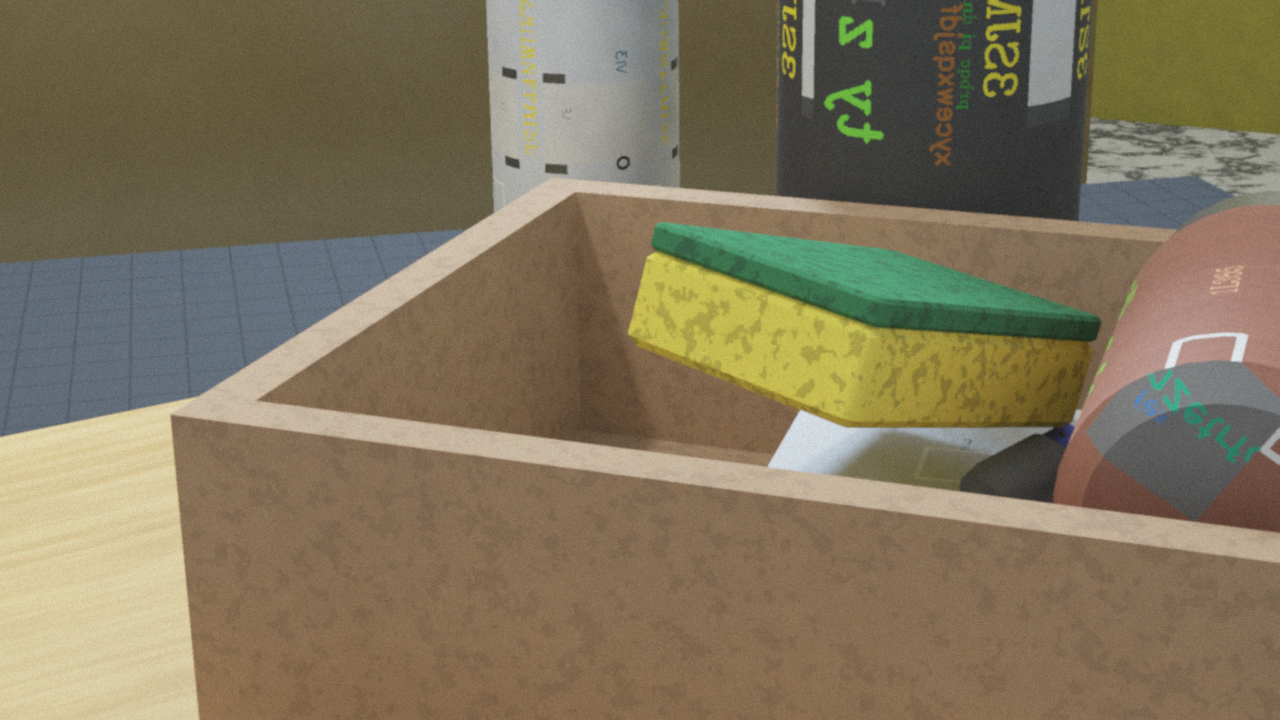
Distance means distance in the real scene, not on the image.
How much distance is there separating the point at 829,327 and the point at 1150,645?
0.09 meters

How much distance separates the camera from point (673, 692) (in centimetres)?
39.9

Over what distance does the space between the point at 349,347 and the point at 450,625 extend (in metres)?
0.08

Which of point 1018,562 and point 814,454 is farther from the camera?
point 814,454

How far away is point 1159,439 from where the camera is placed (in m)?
0.38

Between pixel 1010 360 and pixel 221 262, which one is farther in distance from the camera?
pixel 221 262

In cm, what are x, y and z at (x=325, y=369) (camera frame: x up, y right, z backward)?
(-0.2, -6.9, -45.5)

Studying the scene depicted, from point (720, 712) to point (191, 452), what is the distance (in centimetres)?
12.0

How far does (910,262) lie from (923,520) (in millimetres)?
132

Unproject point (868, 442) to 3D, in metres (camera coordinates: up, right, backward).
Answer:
(-0.020, 0.055, -0.498)

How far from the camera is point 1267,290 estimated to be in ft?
1.33

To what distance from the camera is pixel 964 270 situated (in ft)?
1.80

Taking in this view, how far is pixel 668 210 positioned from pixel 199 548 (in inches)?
7.59

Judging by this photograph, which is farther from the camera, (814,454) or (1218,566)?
(814,454)

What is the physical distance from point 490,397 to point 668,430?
7.3cm

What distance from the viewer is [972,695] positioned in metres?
0.38

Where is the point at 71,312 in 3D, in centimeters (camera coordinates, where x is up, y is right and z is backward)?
(1.7, -20.0, -72.7)

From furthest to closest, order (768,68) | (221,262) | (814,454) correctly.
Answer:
1. (768,68)
2. (221,262)
3. (814,454)

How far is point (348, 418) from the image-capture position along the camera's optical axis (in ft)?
1.37

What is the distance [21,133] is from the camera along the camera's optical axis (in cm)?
90.0

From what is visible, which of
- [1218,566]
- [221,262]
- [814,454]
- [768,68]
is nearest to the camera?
[1218,566]

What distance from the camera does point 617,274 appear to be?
585 millimetres

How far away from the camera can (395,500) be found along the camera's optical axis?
408 millimetres
